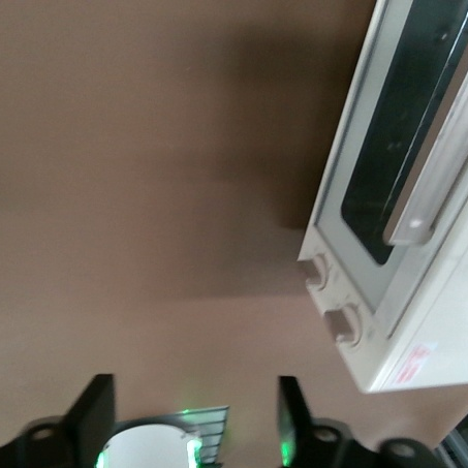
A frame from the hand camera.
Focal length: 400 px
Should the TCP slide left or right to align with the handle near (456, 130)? Right.
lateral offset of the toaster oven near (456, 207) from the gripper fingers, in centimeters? Right 14.6 cm.
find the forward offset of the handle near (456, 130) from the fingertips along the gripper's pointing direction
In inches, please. Around 3.0 in.
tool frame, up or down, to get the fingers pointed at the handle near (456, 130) Up.
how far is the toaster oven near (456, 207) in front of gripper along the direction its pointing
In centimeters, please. Around 9.3 cm.
